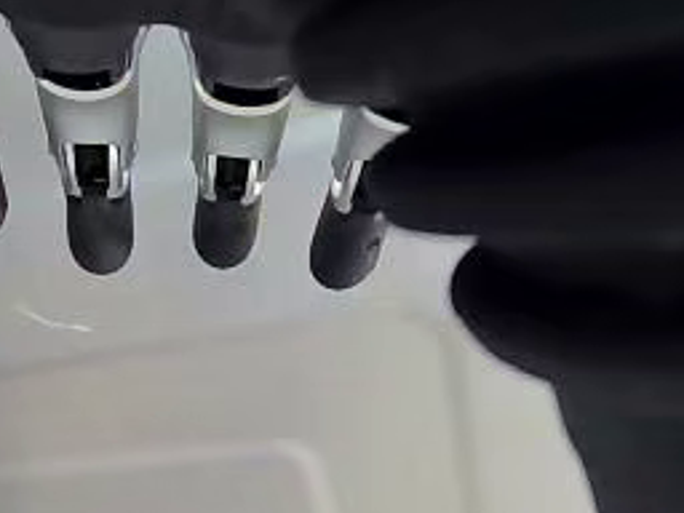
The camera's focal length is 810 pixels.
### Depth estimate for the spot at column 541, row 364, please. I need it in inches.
approx. 2.6 inches

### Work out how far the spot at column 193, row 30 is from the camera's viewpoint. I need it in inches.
approx. 2.8 inches

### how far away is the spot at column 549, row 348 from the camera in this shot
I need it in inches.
approx. 2.6 inches

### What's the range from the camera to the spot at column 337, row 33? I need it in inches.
approx. 2.4 inches

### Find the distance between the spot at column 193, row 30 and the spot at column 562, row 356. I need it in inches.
approx. 1.6 inches

